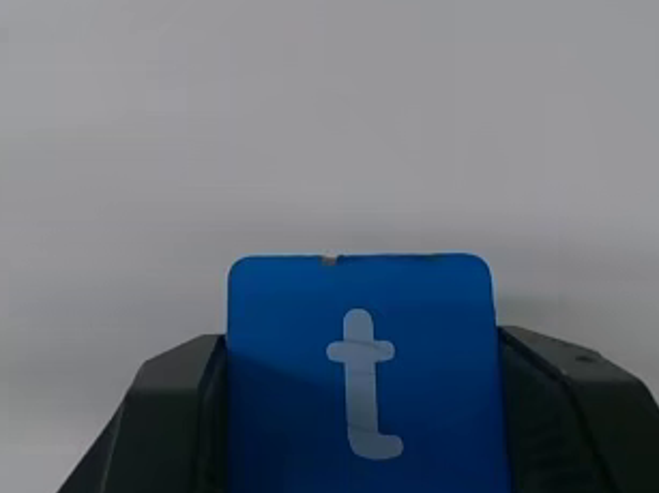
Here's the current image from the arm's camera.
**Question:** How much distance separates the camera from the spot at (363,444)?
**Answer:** It's 9.1cm away.

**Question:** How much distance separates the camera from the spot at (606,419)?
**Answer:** It's 7.2cm away.

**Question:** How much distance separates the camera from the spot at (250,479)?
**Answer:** It's 9.0cm away.

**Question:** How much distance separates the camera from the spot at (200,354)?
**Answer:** It's 8.8cm away.

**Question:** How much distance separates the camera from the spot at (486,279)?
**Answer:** It's 9.8cm away.

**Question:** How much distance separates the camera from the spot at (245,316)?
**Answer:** It's 9.5cm away.

